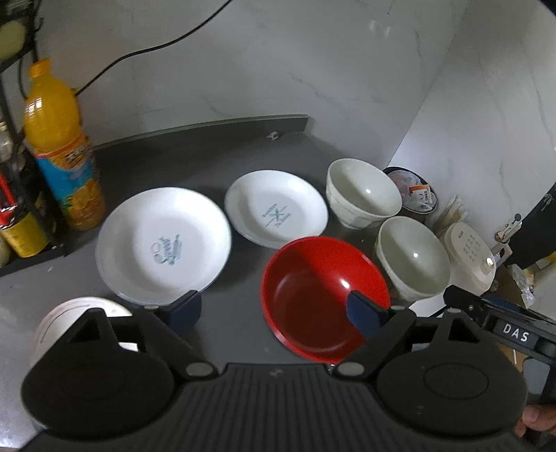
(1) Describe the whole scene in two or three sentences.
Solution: Several dishes are spread out on a dark grey counter, including white plates, white bowls or cups and a red bowl. Cans and a yellow bottle-like container stand near the left edge, with a pale wall behind the counter. A black gripper reaches in from the bottom of the view.
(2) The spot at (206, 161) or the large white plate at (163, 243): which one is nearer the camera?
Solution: The large white plate at (163, 243)
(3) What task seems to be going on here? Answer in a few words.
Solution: Sorting or arranging dishes
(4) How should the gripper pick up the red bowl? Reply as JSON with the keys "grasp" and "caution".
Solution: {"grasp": "Pinch the rim with one finger inside and one outside, then lift straight up", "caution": "Keep it level and avoid knocking the dishes next to it"}
